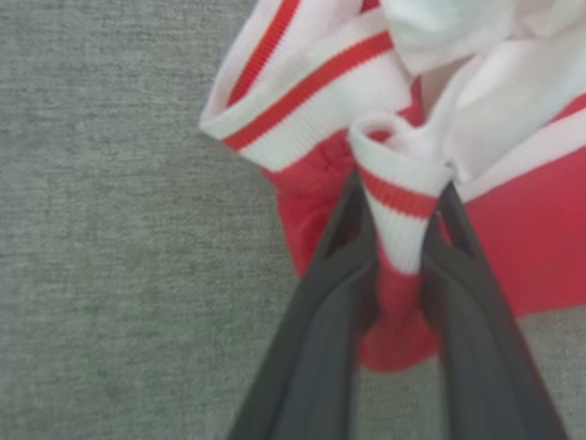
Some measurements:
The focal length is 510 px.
Q1. Are the camera and the spot at (x=211, y=156) less than 90 millimetres apart?
A1. Nope

Q2. Please compute the straight-line distance between the spot at (x=54, y=164) and the spot at (x=252, y=189). Tell me briefly.
A2. Close to 49 millimetres.

Q3. Estimate the real-world distance between the spot at (x=15, y=232) and the spot at (x=64, y=141). Tell me briefly.
A3. Best guess: 24 millimetres.

Q4. Camera-to-spot at (x=97, y=77) range? Answer in a sentence.
A4. The depth is 143 millimetres.

Q5. From where this photo was taken, how far away is the spot at (x=252, y=189)? Tell me briefly.
A5. 144 millimetres.

Q6. At what distance from the camera does the spot at (x=91, y=376) appear? Tell me briefly.
A6. Maybe 143 millimetres.

